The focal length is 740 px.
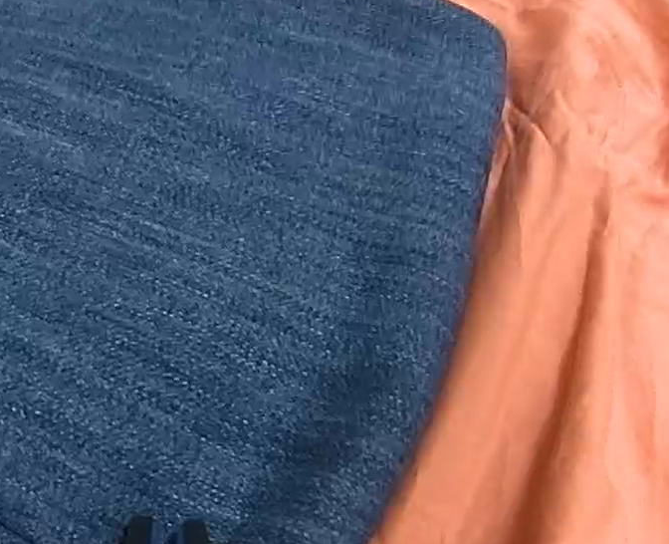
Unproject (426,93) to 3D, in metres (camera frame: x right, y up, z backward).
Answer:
(0.028, 0.053, -0.215)

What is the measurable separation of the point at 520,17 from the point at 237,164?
140 mm

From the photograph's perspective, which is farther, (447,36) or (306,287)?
(447,36)

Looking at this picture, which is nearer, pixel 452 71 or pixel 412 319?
pixel 412 319

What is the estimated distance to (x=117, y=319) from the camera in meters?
0.14

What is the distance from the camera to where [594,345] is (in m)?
0.16

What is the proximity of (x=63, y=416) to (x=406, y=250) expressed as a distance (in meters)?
0.09

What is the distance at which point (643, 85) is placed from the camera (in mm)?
248

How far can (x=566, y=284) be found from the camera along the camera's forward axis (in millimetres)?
179

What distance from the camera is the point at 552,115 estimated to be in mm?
222

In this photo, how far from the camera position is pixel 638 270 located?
0.602 feet

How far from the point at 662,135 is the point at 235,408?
6.93 inches

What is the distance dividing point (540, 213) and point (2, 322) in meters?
0.14

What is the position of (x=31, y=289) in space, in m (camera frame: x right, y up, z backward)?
(-0.061, -0.003, -0.142)

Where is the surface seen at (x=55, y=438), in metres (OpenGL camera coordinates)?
(-0.049, -0.030, -0.123)

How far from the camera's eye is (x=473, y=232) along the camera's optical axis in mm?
182

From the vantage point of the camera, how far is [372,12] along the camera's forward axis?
0.766ft

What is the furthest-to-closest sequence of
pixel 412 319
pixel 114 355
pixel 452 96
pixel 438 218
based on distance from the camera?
pixel 452 96, pixel 438 218, pixel 412 319, pixel 114 355

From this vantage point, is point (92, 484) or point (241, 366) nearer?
point (92, 484)

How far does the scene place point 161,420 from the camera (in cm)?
13.2

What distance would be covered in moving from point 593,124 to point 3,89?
0.575ft

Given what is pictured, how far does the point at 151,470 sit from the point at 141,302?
1.44 inches

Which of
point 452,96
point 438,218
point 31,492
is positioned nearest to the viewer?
point 31,492
